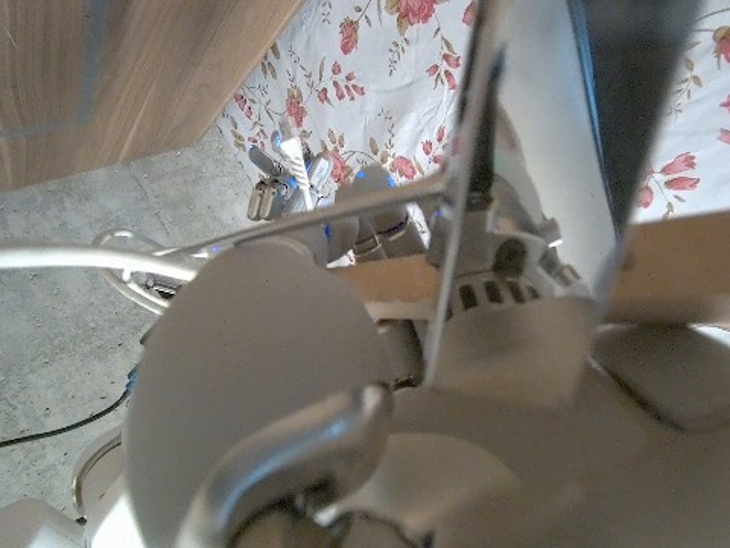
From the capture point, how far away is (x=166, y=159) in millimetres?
817

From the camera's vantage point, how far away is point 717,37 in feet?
0.879

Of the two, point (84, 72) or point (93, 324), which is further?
point (93, 324)

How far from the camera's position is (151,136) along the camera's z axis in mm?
694

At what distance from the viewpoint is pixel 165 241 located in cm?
79.2

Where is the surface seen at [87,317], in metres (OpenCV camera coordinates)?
(-0.533, 0.078, 0.686)

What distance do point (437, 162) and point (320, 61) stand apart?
0.251 metres

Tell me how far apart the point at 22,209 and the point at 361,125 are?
62.6cm

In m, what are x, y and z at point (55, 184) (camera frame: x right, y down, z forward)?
(-0.584, -0.154, 0.683)

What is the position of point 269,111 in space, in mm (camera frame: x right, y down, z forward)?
(-187, -297, 695)

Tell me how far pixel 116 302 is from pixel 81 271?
0.077 metres

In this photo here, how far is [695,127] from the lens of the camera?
0.297 meters

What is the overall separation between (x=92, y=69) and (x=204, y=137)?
0.445 metres

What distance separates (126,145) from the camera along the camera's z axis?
68.4cm

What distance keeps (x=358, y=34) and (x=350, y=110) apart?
0.325ft

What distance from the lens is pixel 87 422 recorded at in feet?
2.167

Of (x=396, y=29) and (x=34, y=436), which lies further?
(x=34, y=436)

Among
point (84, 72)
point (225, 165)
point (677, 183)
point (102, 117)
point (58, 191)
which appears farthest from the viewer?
point (225, 165)

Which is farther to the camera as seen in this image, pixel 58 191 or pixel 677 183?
pixel 58 191

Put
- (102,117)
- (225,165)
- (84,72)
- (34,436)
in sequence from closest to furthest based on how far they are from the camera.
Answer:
(84,72), (102,117), (34,436), (225,165)

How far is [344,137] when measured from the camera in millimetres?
598

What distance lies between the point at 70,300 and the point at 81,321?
4.1cm

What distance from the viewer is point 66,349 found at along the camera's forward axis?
0.659m
